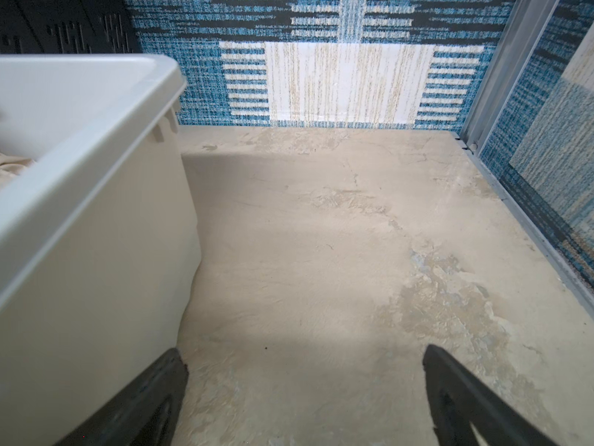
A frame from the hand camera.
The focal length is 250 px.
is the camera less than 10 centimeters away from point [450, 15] nope
